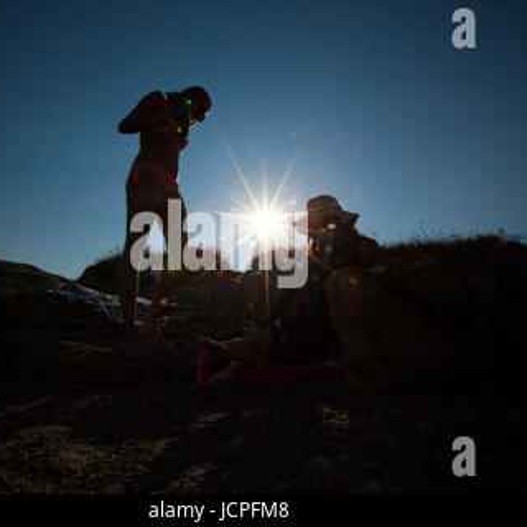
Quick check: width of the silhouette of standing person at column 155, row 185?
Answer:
35 cm
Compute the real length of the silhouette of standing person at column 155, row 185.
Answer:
173 cm
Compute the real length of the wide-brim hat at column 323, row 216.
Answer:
34 cm
